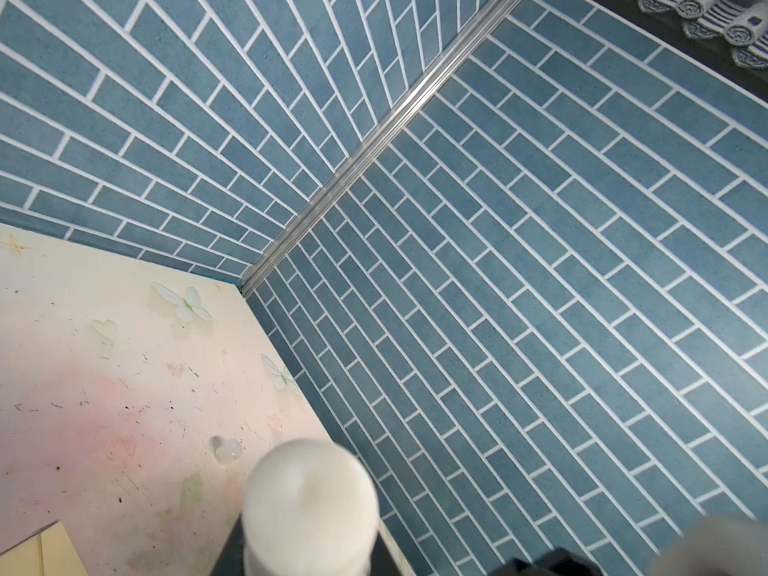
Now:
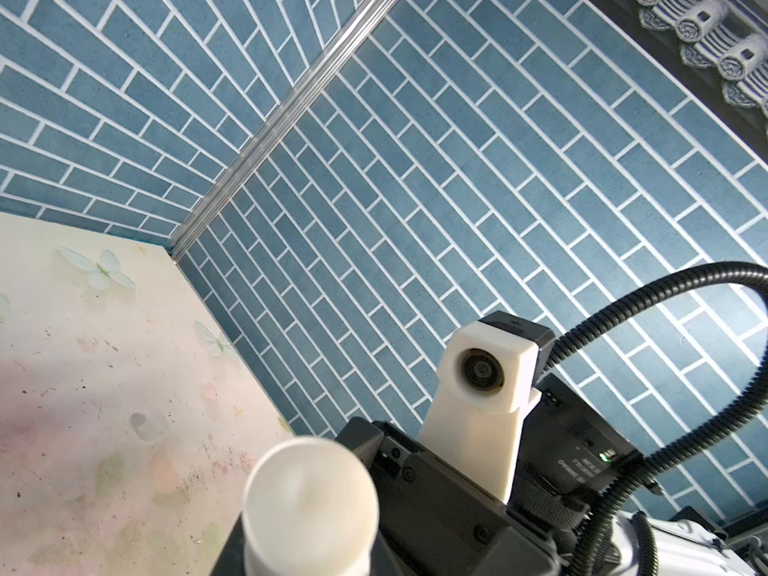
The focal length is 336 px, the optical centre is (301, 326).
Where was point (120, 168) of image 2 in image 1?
[208, 216]
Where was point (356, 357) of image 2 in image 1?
[421, 398]
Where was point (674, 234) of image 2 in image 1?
out of view
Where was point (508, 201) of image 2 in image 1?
[589, 242]
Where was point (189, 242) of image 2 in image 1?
[258, 282]
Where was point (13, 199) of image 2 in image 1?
[122, 243]
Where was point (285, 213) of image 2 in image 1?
[350, 255]
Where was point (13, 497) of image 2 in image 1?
[116, 502]
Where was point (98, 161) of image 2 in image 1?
[192, 211]
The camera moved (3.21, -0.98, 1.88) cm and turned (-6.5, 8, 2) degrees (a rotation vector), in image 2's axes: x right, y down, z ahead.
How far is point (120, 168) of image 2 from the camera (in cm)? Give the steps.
Same point in image 1: (208, 216)
Lens distortion: small, but non-square pixels can throw off triangulation
Estimated depth ≈ 55.3 cm
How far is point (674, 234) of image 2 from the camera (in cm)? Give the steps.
Same point in image 1: out of view, so can't triangulate
Estimated depth ≈ 52.5 cm
